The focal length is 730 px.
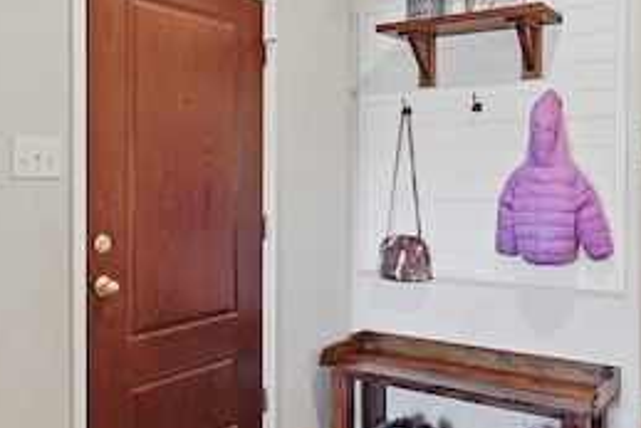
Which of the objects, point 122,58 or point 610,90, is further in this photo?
point 610,90

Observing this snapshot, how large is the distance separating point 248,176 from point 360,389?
45.4 inches

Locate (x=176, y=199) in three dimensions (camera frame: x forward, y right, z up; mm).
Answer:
(2559, -503, 54)

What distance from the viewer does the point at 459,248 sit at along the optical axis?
125 inches

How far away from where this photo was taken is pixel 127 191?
2.38 metres

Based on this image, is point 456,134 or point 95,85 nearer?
point 95,85

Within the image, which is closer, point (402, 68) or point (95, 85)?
point (95, 85)

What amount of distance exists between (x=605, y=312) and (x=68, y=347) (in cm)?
197

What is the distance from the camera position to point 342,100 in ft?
11.0

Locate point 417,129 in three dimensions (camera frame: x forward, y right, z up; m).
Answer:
(3.26, 0.43, 0.38)

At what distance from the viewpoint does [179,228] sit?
2.57m

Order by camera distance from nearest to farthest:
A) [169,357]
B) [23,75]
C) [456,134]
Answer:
[23,75]
[169,357]
[456,134]

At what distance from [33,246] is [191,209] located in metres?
0.65

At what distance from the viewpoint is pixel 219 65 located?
2711 millimetres

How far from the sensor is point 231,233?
9.17 feet

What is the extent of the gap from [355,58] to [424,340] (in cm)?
133

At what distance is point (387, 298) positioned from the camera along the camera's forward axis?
340cm

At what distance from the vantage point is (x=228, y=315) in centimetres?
281

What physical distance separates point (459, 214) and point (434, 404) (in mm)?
858

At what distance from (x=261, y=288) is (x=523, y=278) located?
3.53ft

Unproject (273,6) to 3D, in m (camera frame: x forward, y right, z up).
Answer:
(2.94, -0.19, 0.84)

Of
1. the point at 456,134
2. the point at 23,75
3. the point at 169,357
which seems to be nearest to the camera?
the point at 23,75

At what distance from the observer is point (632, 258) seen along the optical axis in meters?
2.78
